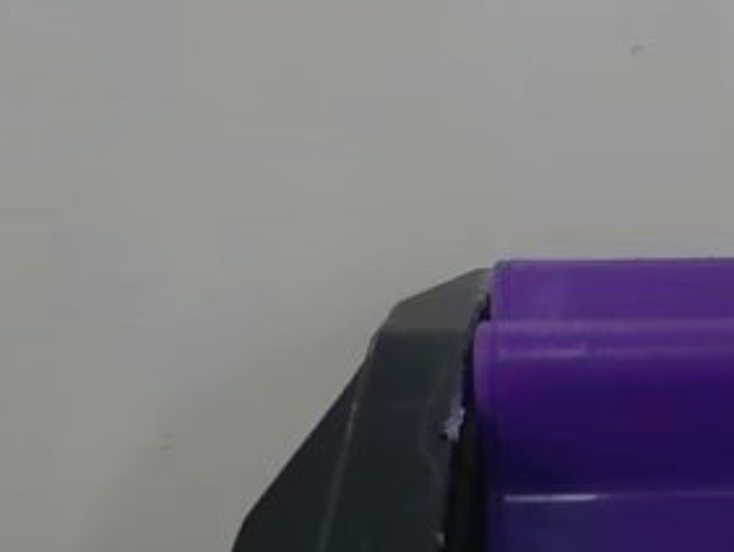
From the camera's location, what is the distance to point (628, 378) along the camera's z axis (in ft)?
0.227

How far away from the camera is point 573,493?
7.4 centimetres

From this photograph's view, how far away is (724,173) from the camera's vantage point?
0.130 m

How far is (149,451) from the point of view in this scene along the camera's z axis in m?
0.111

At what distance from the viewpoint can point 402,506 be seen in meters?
0.063

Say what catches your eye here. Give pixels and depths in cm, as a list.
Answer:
- purple block (688, 456): 7.1 cm

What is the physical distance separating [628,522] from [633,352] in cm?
1.3

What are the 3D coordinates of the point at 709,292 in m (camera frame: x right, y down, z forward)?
(0.028, 0.001, 0.079)

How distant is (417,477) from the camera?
65 mm

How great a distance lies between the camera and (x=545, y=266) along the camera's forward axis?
0.085 meters

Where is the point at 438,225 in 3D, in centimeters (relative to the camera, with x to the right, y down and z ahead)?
(0.9, -0.6, 13.0)

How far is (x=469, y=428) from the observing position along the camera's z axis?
0.070 m
